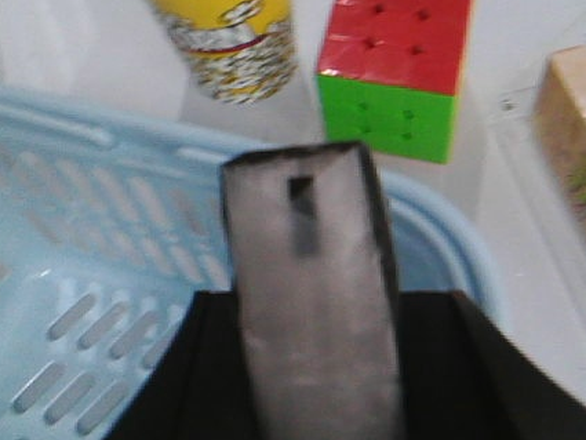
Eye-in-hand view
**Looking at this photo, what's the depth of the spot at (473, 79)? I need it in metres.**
Its depth is about 0.502 meters.

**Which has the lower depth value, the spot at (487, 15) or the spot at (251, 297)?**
The nearer one is the spot at (251, 297).

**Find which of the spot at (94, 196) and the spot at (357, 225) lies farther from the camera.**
Probably the spot at (94, 196).

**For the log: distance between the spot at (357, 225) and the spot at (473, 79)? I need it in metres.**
About 0.439 meters.

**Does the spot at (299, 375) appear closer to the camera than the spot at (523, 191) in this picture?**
Yep.

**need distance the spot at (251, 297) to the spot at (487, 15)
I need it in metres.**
Approximately 0.487 meters.

